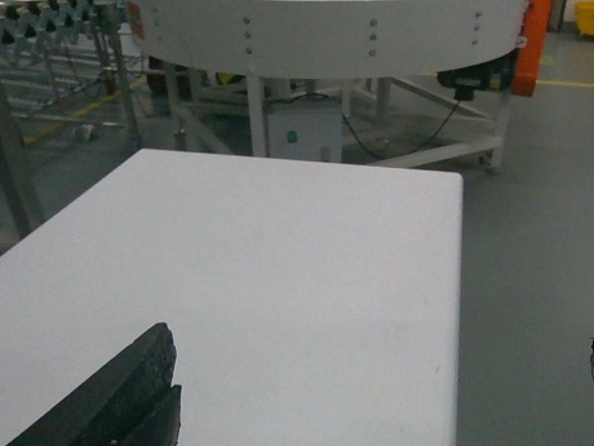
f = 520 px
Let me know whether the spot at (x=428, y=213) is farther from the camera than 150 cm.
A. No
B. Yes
A. No
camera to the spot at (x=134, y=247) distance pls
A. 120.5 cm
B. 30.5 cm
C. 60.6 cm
C. 60.6 cm
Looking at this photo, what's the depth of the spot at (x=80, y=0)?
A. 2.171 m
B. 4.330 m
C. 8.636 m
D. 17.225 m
A. 2.171 m
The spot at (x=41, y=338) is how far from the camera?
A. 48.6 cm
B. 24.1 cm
A. 48.6 cm
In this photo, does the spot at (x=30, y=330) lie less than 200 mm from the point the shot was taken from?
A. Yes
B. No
B. No
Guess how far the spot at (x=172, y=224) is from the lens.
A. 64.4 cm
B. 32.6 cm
A. 64.4 cm
